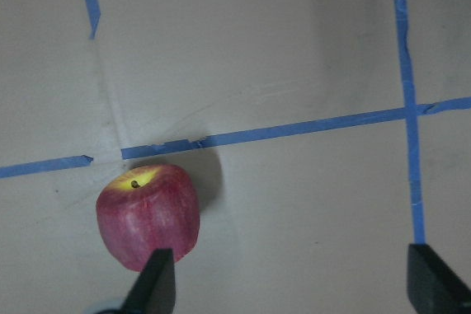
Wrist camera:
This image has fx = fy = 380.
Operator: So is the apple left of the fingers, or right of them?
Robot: left
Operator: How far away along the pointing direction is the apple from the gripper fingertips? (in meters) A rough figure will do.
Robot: 0.11m
